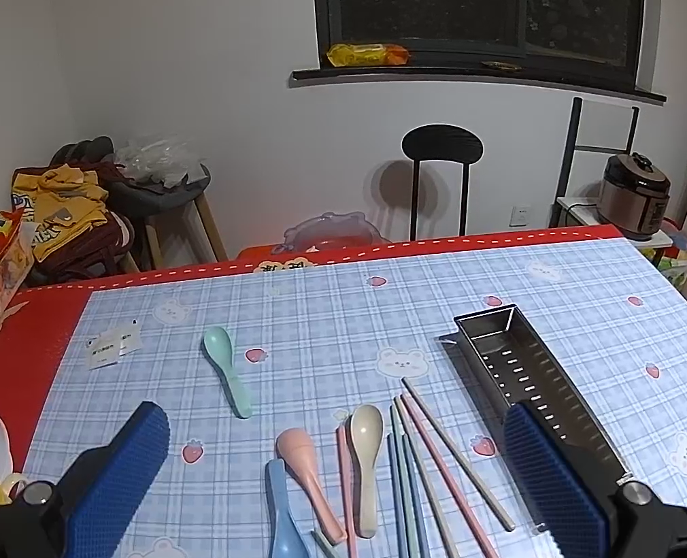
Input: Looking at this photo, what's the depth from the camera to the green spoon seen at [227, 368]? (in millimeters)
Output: about 515 mm
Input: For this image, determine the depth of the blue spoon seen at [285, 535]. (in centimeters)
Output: about 33.8 cm
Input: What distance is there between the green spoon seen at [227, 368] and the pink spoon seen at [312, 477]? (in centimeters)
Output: about 19.0 cm
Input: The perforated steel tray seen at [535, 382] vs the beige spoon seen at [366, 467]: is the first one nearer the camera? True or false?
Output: false
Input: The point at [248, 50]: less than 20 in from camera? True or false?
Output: false
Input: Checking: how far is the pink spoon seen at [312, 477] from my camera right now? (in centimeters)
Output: about 39.3 cm
